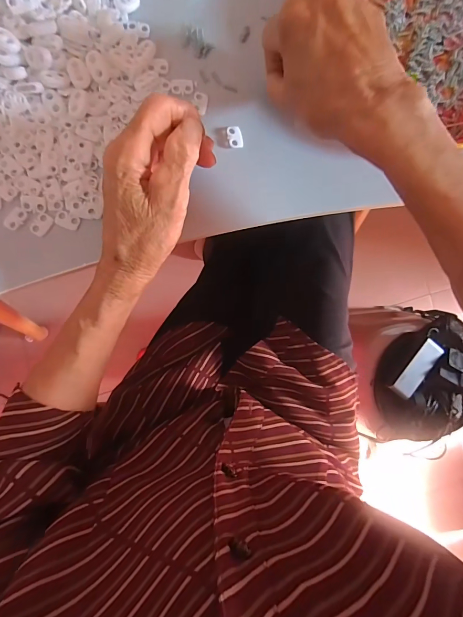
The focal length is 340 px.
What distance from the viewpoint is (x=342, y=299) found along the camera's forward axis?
1.273ft

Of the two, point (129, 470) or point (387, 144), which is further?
point (129, 470)

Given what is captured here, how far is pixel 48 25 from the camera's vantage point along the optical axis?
250mm

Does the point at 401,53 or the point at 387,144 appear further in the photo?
the point at 401,53

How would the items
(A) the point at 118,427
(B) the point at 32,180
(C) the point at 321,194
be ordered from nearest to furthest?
(B) the point at 32,180 < (C) the point at 321,194 < (A) the point at 118,427

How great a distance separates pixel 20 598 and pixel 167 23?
16.15 inches

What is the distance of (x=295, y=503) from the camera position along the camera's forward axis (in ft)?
0.786

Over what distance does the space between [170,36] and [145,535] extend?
375 mm

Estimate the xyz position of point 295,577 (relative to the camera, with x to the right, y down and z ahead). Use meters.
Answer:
(0.035, 0.148, 0.184)

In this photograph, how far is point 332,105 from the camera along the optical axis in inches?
8.09

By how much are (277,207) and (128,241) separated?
0.144 m

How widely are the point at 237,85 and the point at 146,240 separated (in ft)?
0.563

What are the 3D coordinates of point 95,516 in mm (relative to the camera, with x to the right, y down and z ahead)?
(-94, 145, 234)

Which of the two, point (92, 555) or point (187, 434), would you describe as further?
point (187, 434)

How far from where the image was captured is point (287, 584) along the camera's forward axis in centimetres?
18.0

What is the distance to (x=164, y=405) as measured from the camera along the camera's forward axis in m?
0.366

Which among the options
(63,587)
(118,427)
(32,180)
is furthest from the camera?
(118,427)

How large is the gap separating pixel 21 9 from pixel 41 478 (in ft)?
1.130

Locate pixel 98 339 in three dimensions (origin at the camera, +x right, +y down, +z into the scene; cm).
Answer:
(-9.9, 2.3, 25.0)

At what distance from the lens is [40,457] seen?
254mm

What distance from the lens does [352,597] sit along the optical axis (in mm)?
176

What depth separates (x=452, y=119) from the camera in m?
0.301

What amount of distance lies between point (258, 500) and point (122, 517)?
97 mm
